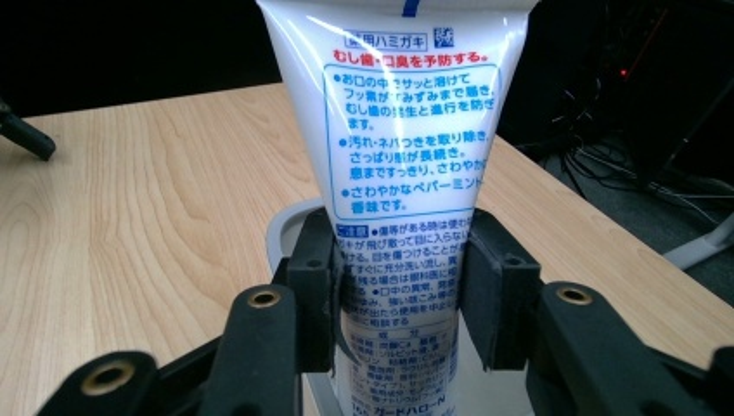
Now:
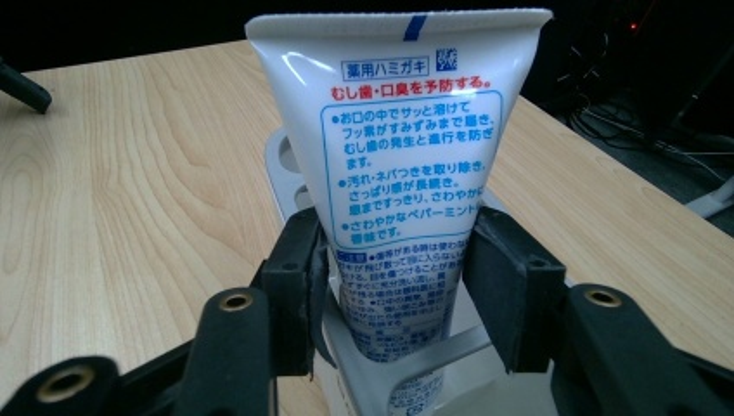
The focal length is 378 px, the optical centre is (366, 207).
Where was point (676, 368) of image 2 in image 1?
on the gripper
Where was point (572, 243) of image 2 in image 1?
hidden
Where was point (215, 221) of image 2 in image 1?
[212, 279]
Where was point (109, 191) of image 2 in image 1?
[107, 245]
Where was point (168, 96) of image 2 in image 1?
[171, 144]
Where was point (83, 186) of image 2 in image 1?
[81, 238]
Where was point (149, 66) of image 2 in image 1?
[154, 113]
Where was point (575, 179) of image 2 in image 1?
[571, 239]
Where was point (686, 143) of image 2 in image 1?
[678, 184]
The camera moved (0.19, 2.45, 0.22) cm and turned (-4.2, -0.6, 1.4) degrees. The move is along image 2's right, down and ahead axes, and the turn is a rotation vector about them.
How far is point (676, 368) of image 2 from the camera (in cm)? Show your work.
Match in image 1: it moves with the camera, so can't triangulate
Estimated depth ≈ 5.2 cm
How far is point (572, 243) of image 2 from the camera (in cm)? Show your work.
Match in image 1: hidden, so can't triangulate
Estimated depth ≈ 28.2 cm
